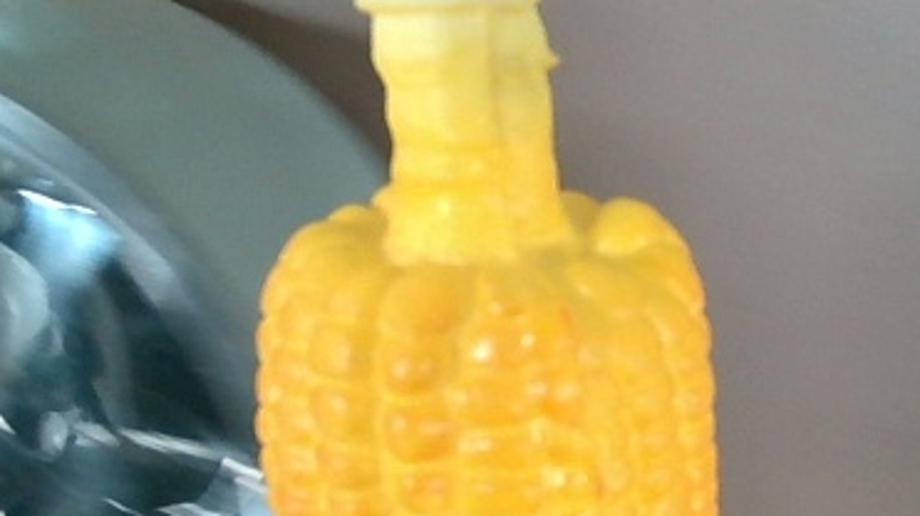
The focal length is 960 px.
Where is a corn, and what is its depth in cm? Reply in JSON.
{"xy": [484, 380], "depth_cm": 9.1}
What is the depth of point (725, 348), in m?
0.33
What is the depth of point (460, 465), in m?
0.09
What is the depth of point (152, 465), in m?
0.30
